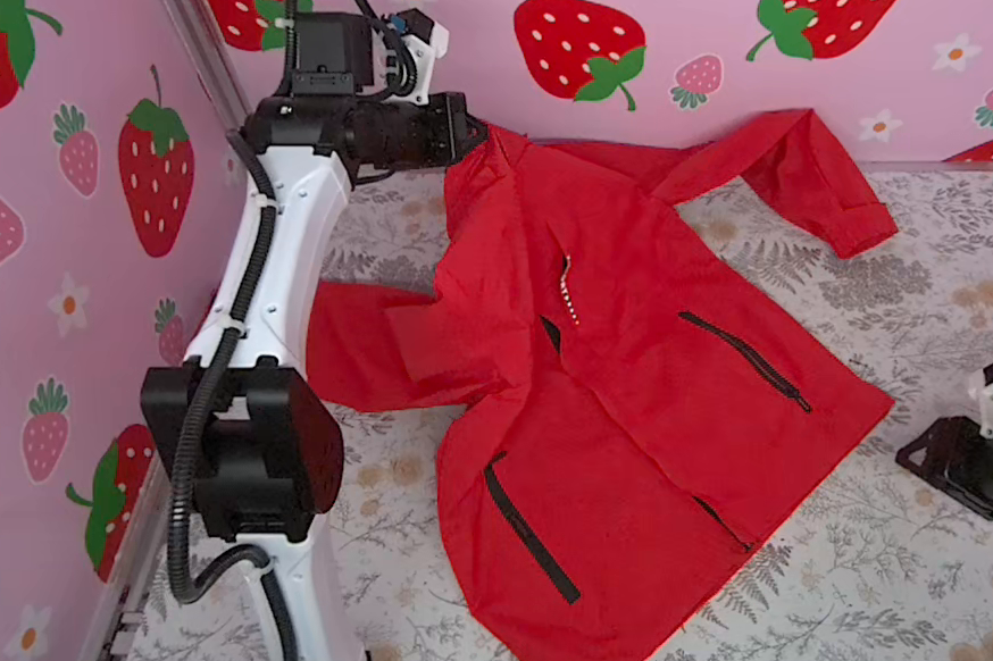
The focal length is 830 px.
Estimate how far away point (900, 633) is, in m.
0.826
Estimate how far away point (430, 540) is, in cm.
87.2
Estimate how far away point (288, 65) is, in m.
0.682
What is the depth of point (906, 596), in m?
0.849
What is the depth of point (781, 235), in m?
1.155
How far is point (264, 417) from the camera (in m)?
0.494
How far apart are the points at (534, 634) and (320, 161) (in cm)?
51.1
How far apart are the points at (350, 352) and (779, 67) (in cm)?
67.3
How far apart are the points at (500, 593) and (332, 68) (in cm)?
53.7
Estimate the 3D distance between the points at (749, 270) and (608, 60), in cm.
34.4
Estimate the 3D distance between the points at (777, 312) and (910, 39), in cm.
41.0
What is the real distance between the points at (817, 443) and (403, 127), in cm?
57.4
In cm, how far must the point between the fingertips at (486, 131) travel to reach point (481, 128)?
1.5
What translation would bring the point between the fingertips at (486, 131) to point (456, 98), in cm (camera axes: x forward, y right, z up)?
-10.1, -1.2, 1.6
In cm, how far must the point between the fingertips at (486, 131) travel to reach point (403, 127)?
13.5
